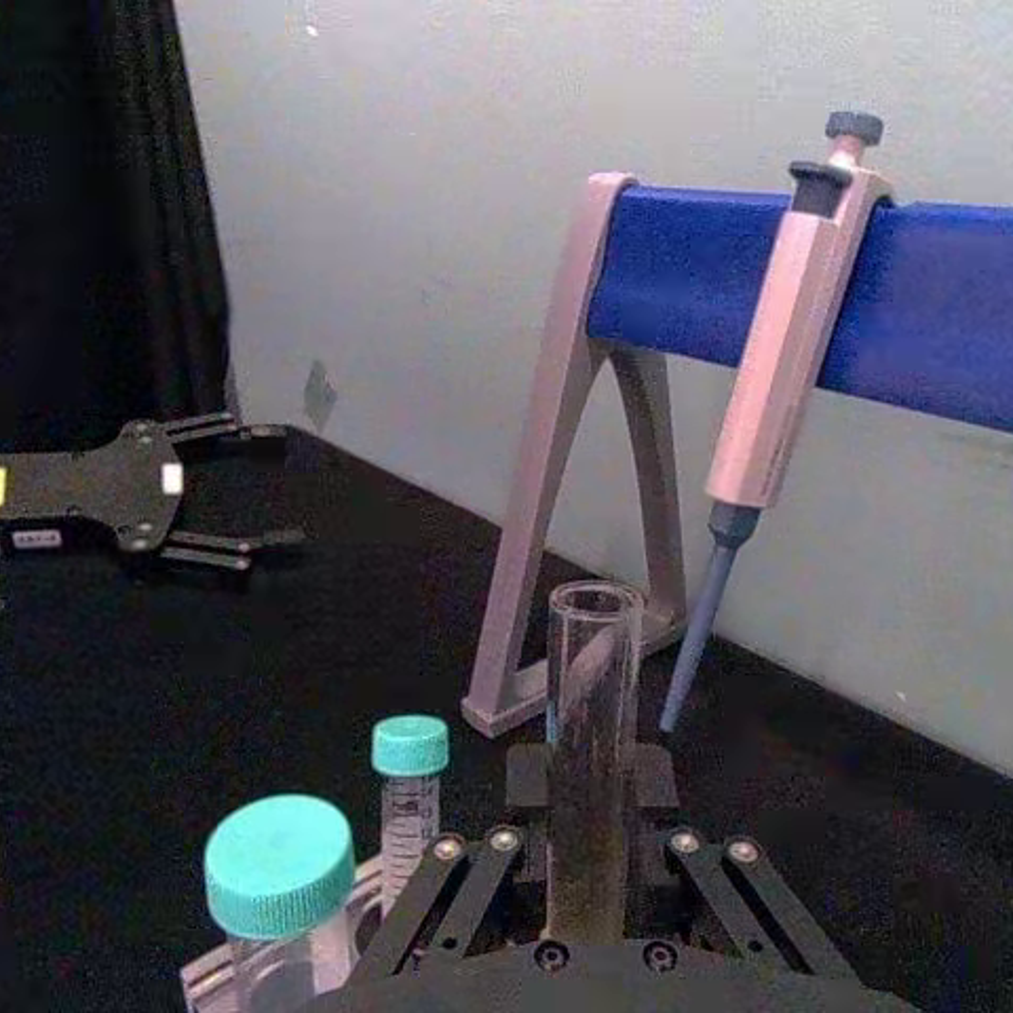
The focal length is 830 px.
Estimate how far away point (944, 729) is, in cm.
44.1
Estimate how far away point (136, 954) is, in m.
0.314
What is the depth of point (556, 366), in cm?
39.5
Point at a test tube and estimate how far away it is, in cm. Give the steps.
Location: (600, 779)
Endpoints: (552, 760), (632, 762)
Apparent size = √((632 − 552)² + (762 − 760)²) = 80 px
Real size ≈ 1.4 cm
Distance = focal length × real size / apparent size = 830 × 1.4 / 80 = 14.5 cm
